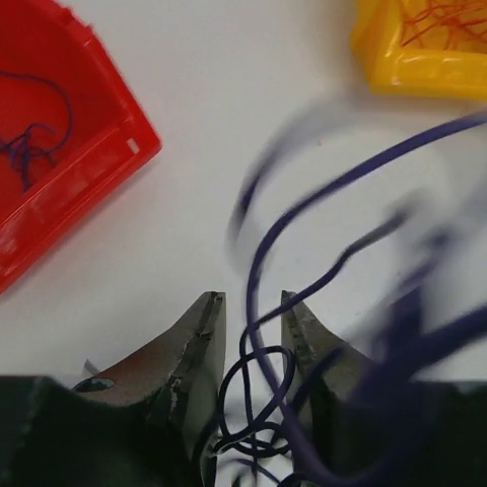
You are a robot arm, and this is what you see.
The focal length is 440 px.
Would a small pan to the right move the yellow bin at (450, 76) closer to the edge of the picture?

No

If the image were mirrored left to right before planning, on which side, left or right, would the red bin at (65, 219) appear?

Right

